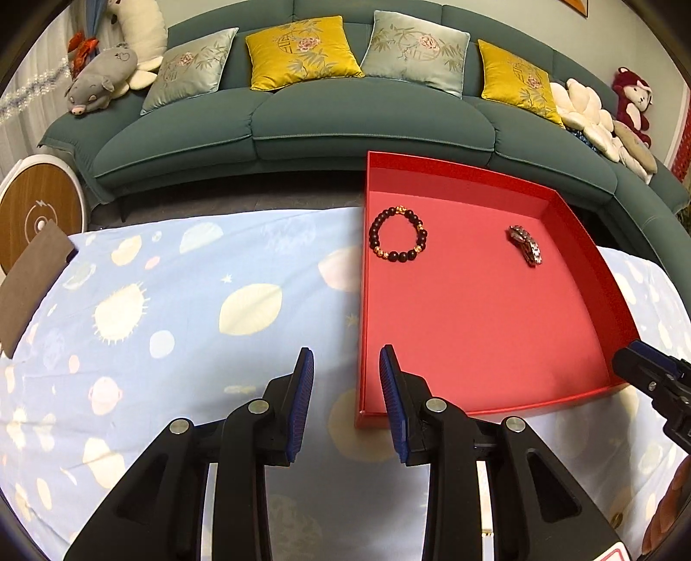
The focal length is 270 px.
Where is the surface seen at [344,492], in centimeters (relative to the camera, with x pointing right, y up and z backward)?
(-0.1, -11.0, -11.6)

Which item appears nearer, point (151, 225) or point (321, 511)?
point (321, 511)

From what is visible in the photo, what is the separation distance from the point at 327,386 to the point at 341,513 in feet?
0.26

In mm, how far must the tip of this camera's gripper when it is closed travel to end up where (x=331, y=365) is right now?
34

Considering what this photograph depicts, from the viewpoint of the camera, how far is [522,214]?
0.27 meters

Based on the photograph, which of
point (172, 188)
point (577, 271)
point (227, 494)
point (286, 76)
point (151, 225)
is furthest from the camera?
point (172, 188)

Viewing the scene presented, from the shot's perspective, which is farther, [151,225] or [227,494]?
[151,225]

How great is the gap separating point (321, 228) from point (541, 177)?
831 mm

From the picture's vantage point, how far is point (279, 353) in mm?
164

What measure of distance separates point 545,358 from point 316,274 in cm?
19.6

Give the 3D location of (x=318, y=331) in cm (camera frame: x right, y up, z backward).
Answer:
(-1.9, -2.7, -17.5)

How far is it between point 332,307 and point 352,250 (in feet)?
0.19

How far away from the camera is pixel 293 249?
0.22 meters

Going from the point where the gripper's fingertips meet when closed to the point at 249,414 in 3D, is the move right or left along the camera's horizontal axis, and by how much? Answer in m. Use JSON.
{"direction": "left", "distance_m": 0.030}

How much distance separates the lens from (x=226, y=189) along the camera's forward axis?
0.97 metres

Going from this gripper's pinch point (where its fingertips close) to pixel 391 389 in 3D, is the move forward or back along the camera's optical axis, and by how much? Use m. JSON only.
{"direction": "back", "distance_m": 0.040}

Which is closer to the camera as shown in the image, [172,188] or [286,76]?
[286,76]

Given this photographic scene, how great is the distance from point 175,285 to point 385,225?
0.641 ft

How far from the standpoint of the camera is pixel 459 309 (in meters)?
0.19

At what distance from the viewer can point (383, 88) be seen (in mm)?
672

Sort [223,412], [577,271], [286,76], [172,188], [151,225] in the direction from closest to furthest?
[223,412] < [577,271] < [151,225] < [286,76] < [172,188]

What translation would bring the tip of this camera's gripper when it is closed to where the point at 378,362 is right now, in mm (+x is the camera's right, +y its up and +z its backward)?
(19, -10, -32)

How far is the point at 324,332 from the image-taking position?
175 mm

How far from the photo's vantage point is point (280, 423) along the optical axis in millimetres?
73

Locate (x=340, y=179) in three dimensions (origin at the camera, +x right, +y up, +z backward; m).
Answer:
(-0.025, 0.437, -0.997)

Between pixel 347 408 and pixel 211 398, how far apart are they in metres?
0.09

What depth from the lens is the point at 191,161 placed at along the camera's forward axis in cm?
63.3
